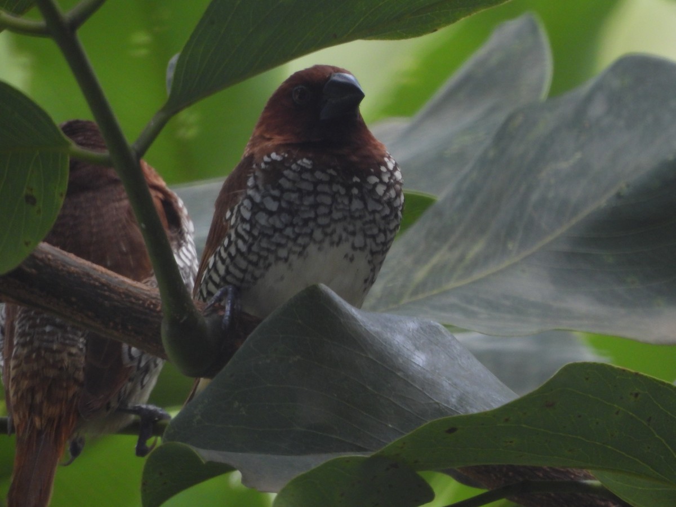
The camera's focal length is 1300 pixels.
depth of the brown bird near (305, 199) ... 13 inches.
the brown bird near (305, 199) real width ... 2 inches.
